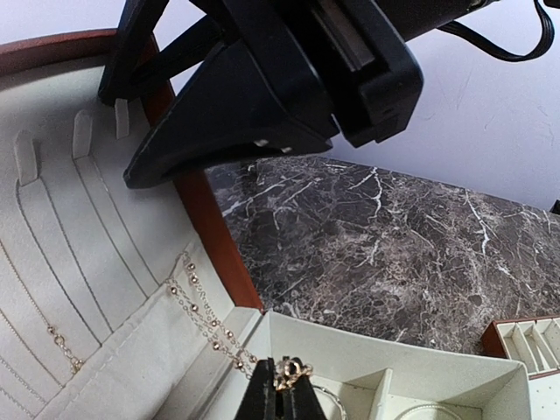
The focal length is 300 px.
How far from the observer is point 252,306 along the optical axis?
6.96 inches

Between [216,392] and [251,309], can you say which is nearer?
[216,392]

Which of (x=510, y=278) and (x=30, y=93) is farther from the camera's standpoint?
(x=510, y=278)

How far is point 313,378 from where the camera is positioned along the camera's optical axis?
185 mm

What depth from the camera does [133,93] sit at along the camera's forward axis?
0.118 meters

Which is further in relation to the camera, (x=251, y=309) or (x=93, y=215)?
(x=251, y=309)

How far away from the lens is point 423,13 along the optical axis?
6.2cm

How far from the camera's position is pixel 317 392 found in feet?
0.576

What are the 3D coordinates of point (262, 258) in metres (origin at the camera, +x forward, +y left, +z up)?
(0.313, 0.011, -0.049)

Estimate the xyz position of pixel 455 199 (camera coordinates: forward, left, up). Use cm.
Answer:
(42.6, -29.6, 2.0)

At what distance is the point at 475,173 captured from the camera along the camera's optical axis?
1.633 feet

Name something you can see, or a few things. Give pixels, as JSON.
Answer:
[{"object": "beaded chain", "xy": [202, 317]}]

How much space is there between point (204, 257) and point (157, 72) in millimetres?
99

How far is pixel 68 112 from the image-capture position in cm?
9.4

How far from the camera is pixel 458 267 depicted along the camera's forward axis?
0.288 metres

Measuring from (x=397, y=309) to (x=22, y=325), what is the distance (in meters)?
0.267

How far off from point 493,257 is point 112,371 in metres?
0.391

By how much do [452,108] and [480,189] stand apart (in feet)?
0.561
